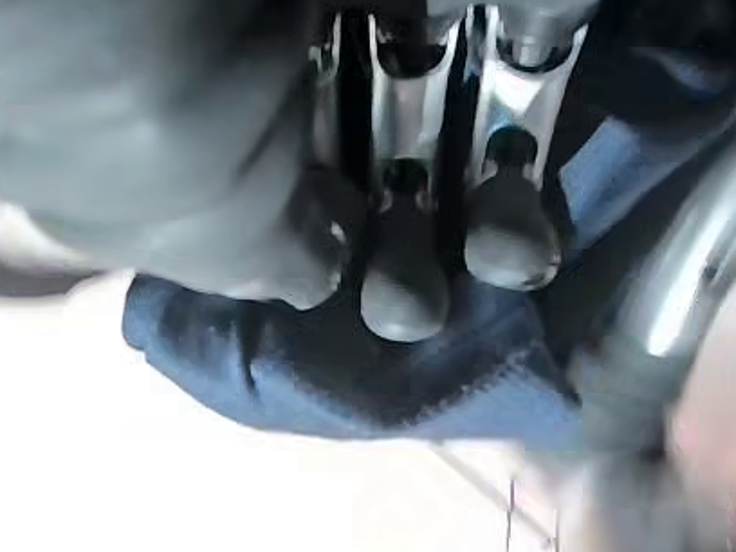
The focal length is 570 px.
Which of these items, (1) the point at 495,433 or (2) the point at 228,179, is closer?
(2) the point at 228,179

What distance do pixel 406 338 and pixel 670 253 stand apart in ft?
0.455

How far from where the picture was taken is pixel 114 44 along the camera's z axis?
51 mm

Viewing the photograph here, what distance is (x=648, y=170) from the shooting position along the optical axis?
14.9cm

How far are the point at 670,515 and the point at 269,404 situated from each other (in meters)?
0.214

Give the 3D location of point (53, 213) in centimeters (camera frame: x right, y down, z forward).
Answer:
(-3.9, -0.8, 6.9)

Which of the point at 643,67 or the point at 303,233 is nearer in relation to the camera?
the point at 303,233

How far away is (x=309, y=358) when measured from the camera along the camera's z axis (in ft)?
0.387

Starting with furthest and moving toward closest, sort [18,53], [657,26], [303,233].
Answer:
[657,26] → [303,233] → [18,53]

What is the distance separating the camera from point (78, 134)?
0.058 m

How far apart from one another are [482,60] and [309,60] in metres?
0.033

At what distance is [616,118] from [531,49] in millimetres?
62

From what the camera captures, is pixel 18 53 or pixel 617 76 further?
pixel 617 76

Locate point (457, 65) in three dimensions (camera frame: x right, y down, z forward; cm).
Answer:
(1.5, -3.6, 10.4)

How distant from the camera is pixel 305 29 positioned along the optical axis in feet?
0.232

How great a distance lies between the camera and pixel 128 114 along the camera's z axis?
0.057m

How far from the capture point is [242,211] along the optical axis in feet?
0.246

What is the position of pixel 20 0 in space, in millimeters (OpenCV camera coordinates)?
(-28, -22, 47)

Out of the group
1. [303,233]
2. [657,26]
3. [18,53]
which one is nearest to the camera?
[18,53]

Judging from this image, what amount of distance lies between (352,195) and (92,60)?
0.195ft

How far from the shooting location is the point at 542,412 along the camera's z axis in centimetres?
13.8

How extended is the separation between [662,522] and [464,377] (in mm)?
179

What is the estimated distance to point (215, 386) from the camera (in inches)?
4.86
